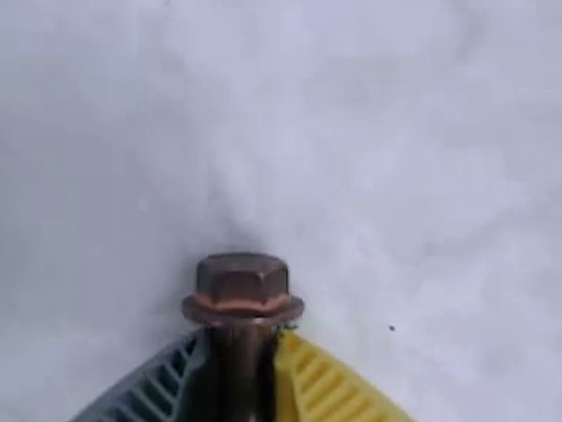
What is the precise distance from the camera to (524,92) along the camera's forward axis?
11.0cm

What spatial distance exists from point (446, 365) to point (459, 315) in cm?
1.1

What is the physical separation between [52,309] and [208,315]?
0.032 meters

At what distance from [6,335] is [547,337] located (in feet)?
0.338

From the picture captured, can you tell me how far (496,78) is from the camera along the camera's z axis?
10.9 centimetres

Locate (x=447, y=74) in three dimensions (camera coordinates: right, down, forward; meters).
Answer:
(0.027, -0.022, 0.109)

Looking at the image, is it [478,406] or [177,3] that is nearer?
[177,3]

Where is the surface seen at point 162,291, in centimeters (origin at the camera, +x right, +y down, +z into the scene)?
(-2.2, 1.5, 12.3)

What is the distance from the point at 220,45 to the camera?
107 mm

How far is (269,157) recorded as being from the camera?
0.374 ft

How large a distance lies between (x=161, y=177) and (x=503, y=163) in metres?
0.059

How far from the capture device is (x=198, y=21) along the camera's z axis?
10.6 cm

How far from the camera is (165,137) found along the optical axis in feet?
0.369

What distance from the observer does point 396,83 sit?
0.110 m

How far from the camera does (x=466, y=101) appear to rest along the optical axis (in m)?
0.111

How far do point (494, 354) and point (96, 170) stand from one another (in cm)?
8.2

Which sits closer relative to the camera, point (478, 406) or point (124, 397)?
point (124, 397)

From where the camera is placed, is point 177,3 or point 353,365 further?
point 353,365

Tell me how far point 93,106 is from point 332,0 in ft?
0.138

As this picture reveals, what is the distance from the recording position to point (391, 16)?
0.106 meters

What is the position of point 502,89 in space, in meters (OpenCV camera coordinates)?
(0.036, -0.020, 0.110)
